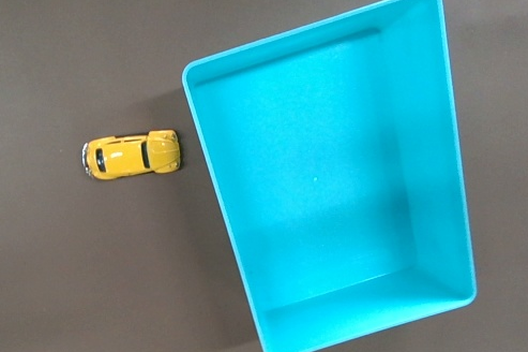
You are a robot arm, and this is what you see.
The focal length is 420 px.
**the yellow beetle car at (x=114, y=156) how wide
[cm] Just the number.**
4.4

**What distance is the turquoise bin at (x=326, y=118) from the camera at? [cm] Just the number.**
48.4

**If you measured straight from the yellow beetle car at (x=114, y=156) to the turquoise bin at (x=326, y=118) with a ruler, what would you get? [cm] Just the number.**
24.8

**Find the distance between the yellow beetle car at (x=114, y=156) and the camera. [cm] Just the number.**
45.2

